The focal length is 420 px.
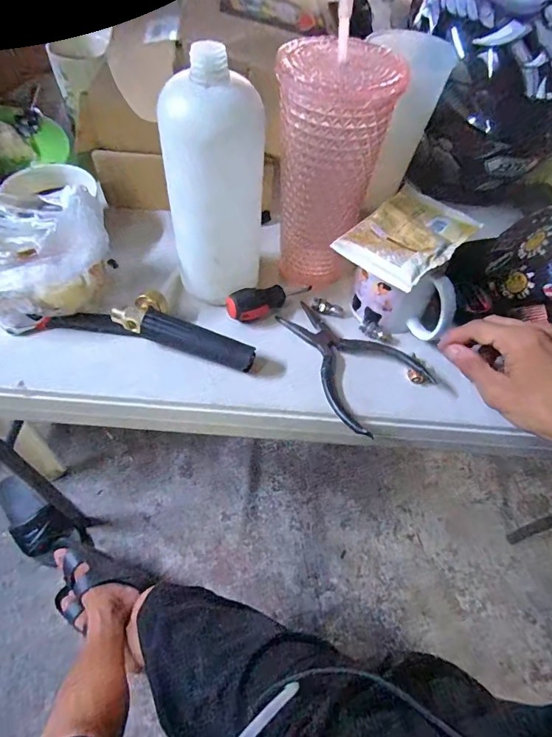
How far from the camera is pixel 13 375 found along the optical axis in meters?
0.382

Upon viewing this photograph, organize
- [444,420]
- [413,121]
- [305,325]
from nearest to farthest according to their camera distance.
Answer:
[444,420], [305,325], [413,121]

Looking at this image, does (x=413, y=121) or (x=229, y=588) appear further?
(x=229, y=588)

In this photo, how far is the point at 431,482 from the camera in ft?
3.559

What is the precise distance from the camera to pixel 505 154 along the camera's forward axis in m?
0.491

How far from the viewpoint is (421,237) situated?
373 mm

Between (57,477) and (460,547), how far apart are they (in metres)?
0.984

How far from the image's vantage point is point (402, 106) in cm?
52.4

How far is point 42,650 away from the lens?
86.0 cm

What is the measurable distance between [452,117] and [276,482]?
85.0 centimetres

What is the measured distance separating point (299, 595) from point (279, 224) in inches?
32.42

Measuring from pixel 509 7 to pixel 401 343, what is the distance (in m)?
0.345

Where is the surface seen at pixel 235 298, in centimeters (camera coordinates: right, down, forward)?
(-4.1, -6.9, 41.7)

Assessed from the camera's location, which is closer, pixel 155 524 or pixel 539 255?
pixel 539 255

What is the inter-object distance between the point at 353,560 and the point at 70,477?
2.332 ft

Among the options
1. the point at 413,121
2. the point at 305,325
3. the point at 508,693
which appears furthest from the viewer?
the point at 508,693

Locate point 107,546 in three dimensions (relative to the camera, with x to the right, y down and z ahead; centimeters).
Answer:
(-38.6, 40.8, 96.3)

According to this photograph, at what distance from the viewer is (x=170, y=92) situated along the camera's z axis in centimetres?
31.4

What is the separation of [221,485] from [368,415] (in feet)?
2.447

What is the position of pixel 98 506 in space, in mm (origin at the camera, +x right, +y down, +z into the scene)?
(-422, 329, 1001)

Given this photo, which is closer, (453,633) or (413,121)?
(413,121)

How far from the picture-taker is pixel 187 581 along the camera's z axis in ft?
3.107

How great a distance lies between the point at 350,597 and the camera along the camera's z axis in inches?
37.01
